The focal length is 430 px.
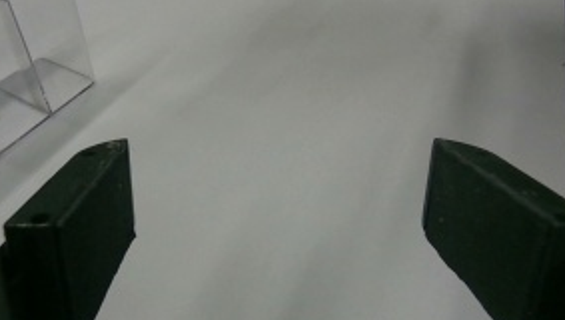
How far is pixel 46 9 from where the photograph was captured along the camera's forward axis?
0.740 feet

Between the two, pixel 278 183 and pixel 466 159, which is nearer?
pixel 466 159

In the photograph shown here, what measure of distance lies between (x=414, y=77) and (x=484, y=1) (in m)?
0.160

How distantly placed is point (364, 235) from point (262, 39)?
0.189m

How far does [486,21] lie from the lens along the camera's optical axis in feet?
1.292

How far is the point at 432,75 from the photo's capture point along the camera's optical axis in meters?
0.331

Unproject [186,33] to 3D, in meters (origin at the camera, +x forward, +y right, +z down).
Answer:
(0.344, -0.078, -0.104)

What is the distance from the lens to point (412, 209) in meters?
0.244

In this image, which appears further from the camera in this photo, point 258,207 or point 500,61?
point 500,61

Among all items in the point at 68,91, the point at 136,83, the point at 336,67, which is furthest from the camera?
the point at 336,67

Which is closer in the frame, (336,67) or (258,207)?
(258,207)

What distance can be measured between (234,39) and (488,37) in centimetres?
21.4

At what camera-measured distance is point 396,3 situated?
403mm

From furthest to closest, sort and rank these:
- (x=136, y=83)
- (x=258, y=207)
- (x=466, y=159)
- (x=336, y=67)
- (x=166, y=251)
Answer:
(x=336, y=67) → (x=136, y=83) → (x=258, y=207) → (x=166, y=251) → (x=466, y=159)

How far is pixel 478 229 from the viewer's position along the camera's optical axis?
0.075m

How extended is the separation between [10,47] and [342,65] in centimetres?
22.2

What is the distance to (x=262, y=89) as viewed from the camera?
0.304 m

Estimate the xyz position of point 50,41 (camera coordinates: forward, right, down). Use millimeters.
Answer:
(238, -135, -69)

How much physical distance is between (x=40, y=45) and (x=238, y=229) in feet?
0.501

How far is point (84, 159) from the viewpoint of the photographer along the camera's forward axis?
78 millimetres

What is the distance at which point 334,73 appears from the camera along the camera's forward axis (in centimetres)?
32.3

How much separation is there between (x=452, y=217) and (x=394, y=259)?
0.146m

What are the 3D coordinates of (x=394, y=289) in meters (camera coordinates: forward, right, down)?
(0.210, 0.052, 0.060)
